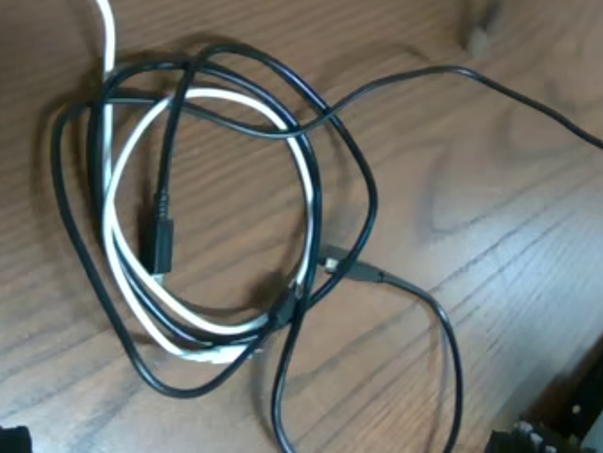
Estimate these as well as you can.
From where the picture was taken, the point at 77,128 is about 21.1 cm away.
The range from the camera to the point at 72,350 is 20.4 cm.
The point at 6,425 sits 18.8 cm from the camera.
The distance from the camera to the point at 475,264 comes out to 36.3 cm.
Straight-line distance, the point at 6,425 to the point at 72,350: 3.3 cm.
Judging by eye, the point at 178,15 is 24.1 cm from the camera.
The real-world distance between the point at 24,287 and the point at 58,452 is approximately 6.0 cm.
